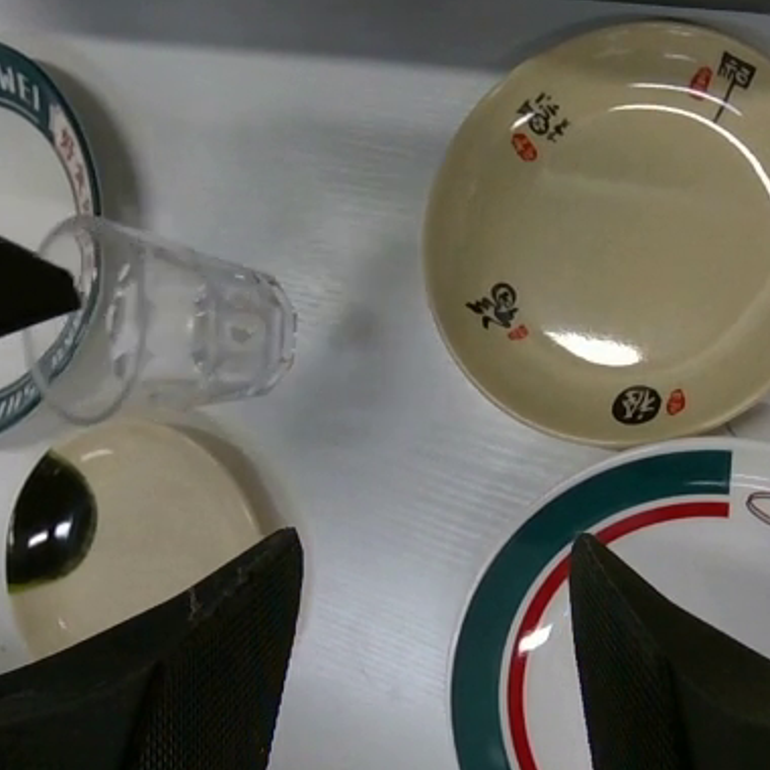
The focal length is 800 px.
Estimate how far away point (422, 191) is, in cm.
32.8
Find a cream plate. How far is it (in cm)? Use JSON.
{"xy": [637, 225], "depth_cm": 29.6}
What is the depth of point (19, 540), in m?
0.39
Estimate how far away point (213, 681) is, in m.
0.10
